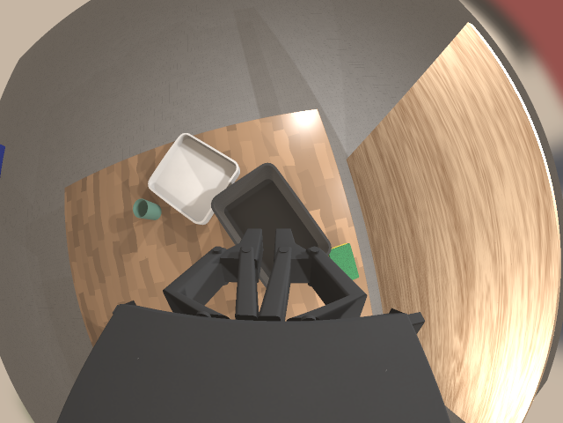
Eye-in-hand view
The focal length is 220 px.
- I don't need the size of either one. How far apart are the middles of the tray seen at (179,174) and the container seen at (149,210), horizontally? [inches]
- 5.5 inches
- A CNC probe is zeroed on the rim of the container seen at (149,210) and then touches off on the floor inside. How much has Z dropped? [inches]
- 2.7 inches
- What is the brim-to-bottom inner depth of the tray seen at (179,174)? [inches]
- 1.0 inches
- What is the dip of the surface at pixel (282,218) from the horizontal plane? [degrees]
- 0 deg
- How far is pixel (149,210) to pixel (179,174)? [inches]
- 5.0 inches
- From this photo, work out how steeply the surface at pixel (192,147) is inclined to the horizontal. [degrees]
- 1 deg
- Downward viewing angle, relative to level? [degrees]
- 82 deg
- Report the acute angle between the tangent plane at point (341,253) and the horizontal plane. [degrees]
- 0 deg
